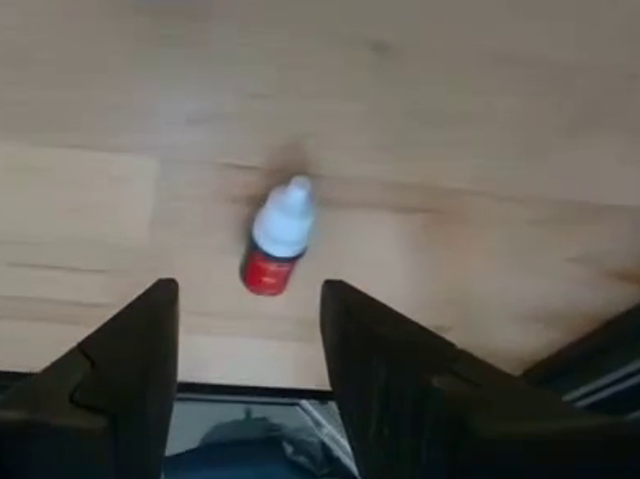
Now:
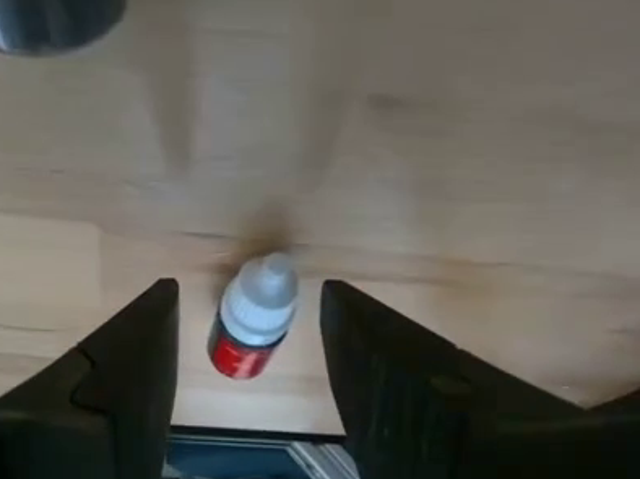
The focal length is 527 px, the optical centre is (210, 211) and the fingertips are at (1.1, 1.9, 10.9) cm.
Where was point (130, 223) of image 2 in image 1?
[181, 156]
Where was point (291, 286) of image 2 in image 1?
[310, 206]
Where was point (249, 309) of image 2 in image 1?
[278, 221]
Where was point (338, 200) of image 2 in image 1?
[345, 136]
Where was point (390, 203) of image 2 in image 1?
[386, 138]
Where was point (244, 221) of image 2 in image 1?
[271, 153]
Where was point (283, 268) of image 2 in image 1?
[305, 186]
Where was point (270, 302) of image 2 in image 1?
[295, 215]
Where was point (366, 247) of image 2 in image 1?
[368, 176]
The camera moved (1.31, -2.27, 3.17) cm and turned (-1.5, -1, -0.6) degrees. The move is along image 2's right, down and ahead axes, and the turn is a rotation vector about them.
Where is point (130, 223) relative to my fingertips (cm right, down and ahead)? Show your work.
Same point in image 1: (181, 156)
Lens distortion: small
Without the rotation = (181, 156) rotated by (1.5, 1, 0.6) degrees = (191, 142)
Parallax in y = 142 - 223 = -81 px
Pixels from centre = 142 - 211 = -69 px
Depth = (focal length · move down - pixels from centre · move ahead) / parallax = (527 · (-2.27) - (-69) · 3.17) / (-81) = (-1196.29 - (-218.73)) / (-81) = -977.56 / (-81) = 12.1 cm
Right of the camera = (x - centre x) · depth / focal length = (130 - 210) · 12.1 / 527 = -1.8 cm
Down from the camera = (y - centre y) · depth / focal length = (223 - 211) · 12.1 / 527 = 0.3 cm
Offset = (right, down, depth) - fingertips = (-1.8, 0.3, 12.1) - (1.1, 1.9, 10.9) = (-2.9, -1.6, 1.2) cm
Between the fingers? no
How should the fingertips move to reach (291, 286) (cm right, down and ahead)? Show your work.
Same point in image 1: (310, 206)
Lens distortion: small
Without the rotation = (310, 206) rotated by (1.5, 1, 0.6) degrees = (320, 193)
Parallax in y = 193 - 286 = -93 px
Pixels from centre = 193 - 211 = -18 px
Depth = (focal length · move down - pixels from centre · move ahead) / parallax = (527 · (-2.27) - (-18) · 3.17) / (-93) = (-1196.29 - (-57.06)) / (-93) = -1139.23 / (-93) = 12.2 cm
Right of the camera = (x - centre x) · depth / focal length = (291 - 210) · 12.2 / 527 = 1.9 cm
Down from the camera = (y - centre y) · depth / focal length = (286 - 211) · 12.2 / 527 = 1.7 cm
Offset = (right, down, depth) - fingertips = (1.9, 1.7, 12.2) - (1.1, 1.9, 10.9) = (0.8, -0.2, 1.3) cm
Between the fingers? maybe
